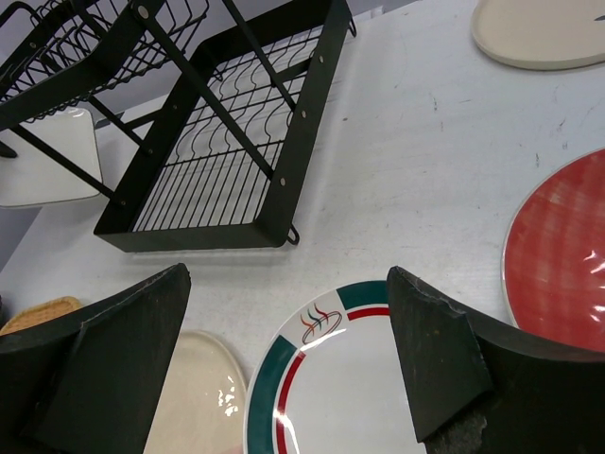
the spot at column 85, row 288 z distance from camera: 21.8 in
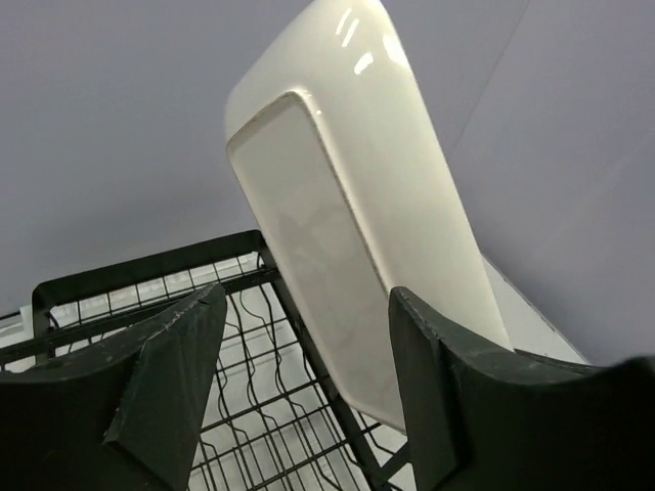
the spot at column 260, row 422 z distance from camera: 18.6 in
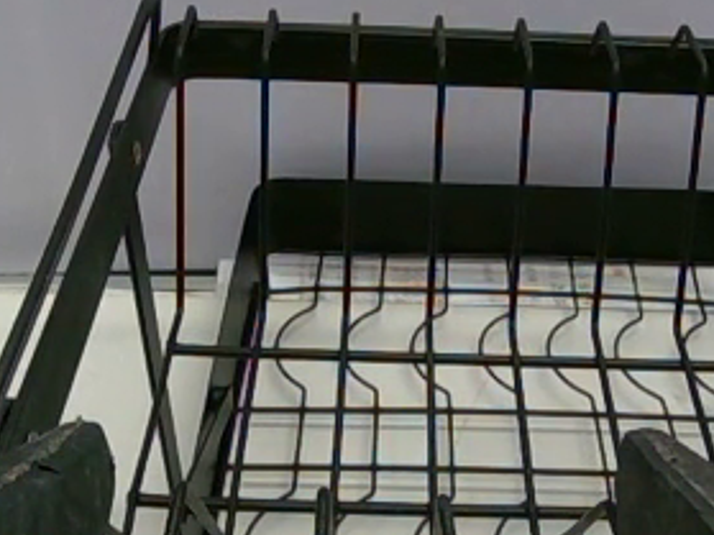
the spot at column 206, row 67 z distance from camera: 11.5 in
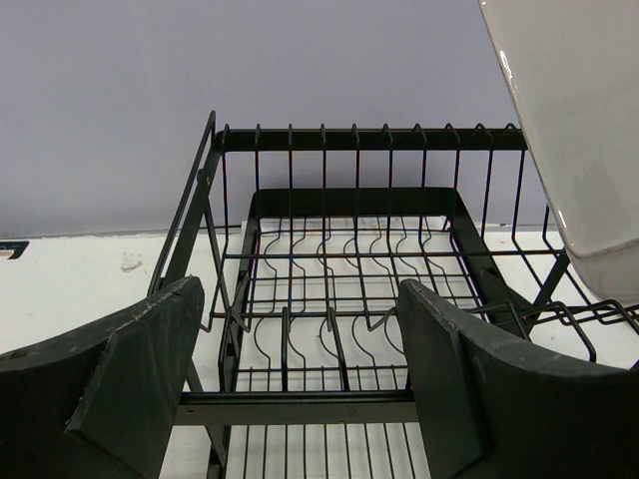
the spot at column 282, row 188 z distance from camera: 21.7 in
